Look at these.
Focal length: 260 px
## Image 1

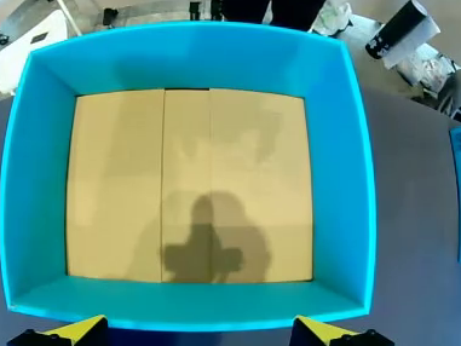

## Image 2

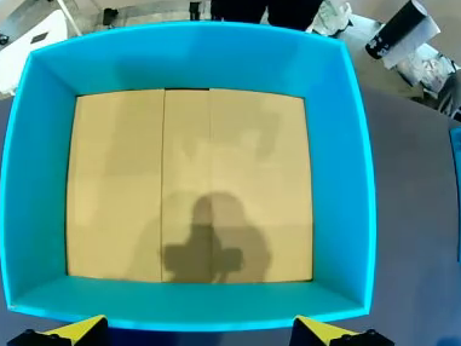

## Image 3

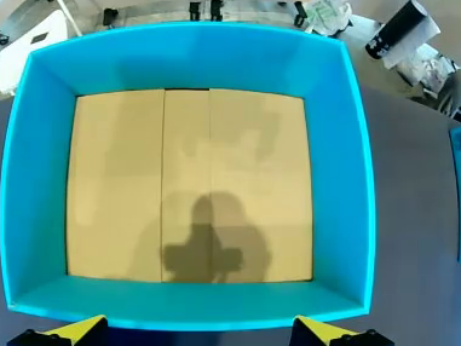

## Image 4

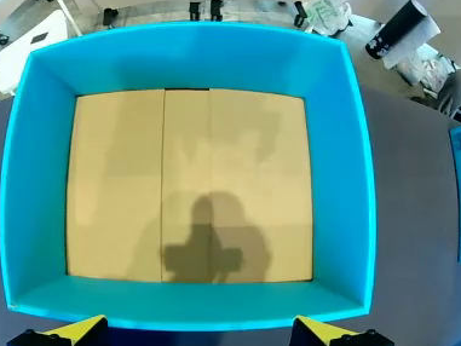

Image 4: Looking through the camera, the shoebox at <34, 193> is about 24cm away.
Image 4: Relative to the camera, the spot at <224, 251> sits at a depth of 33cm.
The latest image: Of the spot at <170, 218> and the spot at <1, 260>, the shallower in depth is the spot at <1, 260>.
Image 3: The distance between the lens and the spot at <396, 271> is 36cm.
